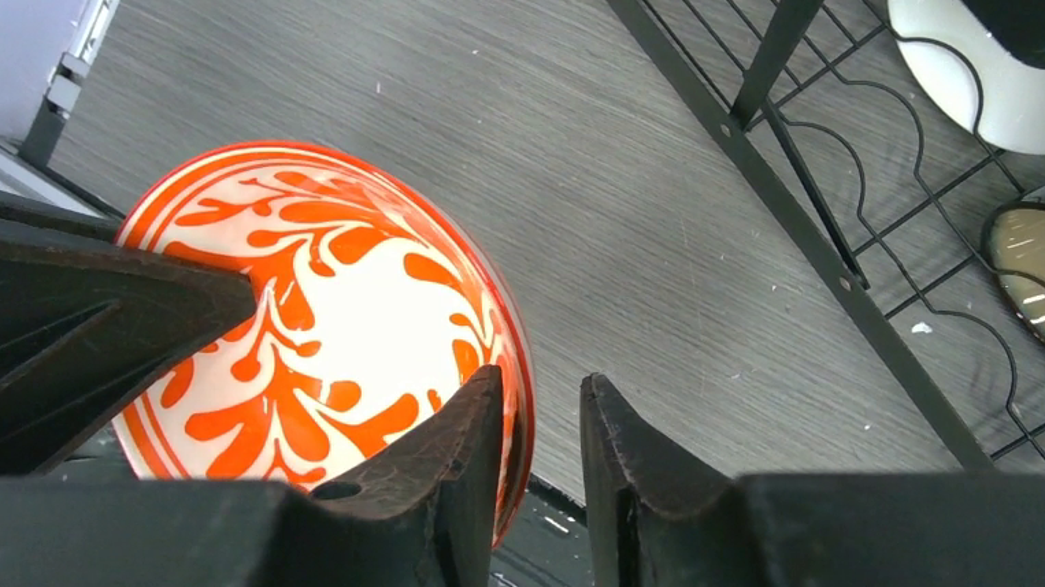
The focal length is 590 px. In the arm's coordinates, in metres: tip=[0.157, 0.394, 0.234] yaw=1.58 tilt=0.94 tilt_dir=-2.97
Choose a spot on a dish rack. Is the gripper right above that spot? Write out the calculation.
Dish rack: at (879, 184)
Going straight down, the gripper lands at: (539, 385)
Gap right in the picture ≈ 0.147 m
Gap up in the picture ≈ 0.100 m
Picture right, in the arm's axes = (cos(yaw), sin(yaw)) = (cos(1.58), sin(1.58)) = (-0.009, 1.000)
Picture up, in the arm's axes = (-sin(yaw), cos(yaw)) = (-1.000, -0.009)
Move = gap right × picture right + gap up × picture up = 0.147 × (-0.009, 1.000) + 0.100 × (-1.000, -0.009) = (-0.101, 0.146) m
Target = tip + move = (0.157, 0.394) + (-0.101, 0.146) = (0.056, 0.540) m
Distance to move = √((-0.101)² + 0.146²) = 0.178 m
Lined up (within 0.02 m)? 0.178 ≥ 0.02, so no
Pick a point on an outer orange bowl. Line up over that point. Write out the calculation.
Outer orange bowl: at (386, 312)
Going straight down, the gripper lands at: (539, 385)
Gap right in the picture ≈ -0.050 m
Gap up in the picture ≈ 0.019 m
Picture right, in the arm's axes = (cos(yaw), sin(yaw)) = (cos(1.58), sin(1.58)) = (-0.009, 1.000)
Picture up, in the arm's axes = (-sin(yaw), cos(yaw)) = (-1.000, -0.009)
Move = gap right × picture right + gap up × picture up = -0.050 × (-0.009, 1.000) + 0.019 × (-1.000, -0.009) = (-0.019, -0.050) m
Target = tip + move = (0.157, 0.394) + (-0.019, -0.050) = (0.138, 0.344) m
Distance to move = √((-0.019)² + (-0.050)²) = 0.053 m
Already lined up (within 0.02 m)? 0.053 ≥ 0.02, so no
